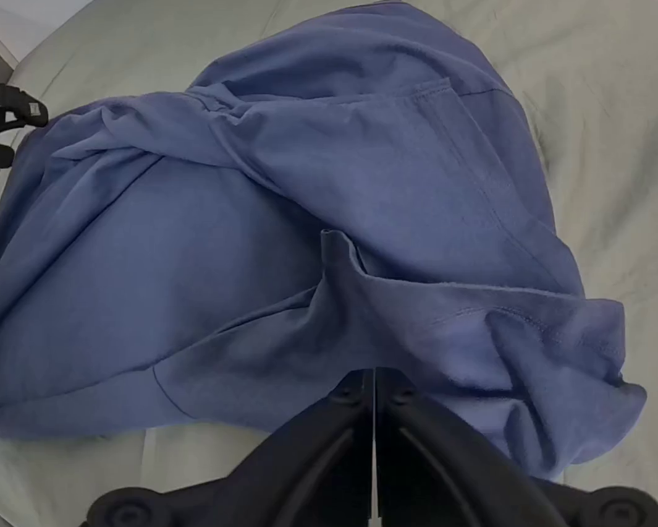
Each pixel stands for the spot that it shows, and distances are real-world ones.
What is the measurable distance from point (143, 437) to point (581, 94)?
35.7 cm

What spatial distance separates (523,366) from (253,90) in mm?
228

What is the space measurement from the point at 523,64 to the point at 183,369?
0.975 feet

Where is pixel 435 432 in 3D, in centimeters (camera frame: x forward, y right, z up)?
(7.3, 2.4, -4.0)

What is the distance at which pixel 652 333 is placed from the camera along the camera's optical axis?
12.2cm

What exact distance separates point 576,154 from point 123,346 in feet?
0.997

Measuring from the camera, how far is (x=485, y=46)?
0.698ft

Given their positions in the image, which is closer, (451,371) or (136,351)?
(451,371)

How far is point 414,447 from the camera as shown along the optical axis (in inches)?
2.89

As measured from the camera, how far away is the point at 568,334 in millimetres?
113

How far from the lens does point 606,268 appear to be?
0.141 metres

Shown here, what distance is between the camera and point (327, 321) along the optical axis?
0.164m

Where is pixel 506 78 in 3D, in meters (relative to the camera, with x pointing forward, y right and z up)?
(0.197, 0.121, 0.127)

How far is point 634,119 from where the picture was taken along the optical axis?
161 millimetres

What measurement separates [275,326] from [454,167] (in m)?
0.115

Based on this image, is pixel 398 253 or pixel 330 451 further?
pixel 398 253

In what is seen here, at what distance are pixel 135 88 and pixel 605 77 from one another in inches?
17.53

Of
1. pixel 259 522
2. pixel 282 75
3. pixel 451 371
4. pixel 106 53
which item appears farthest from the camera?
pixel 106 53

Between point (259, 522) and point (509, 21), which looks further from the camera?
point (509, 21)

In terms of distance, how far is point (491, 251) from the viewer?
138 millimetres

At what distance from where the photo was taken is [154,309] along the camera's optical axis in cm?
20.5

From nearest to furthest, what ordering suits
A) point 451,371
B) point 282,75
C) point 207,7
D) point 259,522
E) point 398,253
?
point 259,522 → point 451,371 → point 398,253 → point 282,75 → point 207,7

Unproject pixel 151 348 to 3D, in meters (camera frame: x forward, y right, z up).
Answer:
(0.196, -0.108, -0.053)
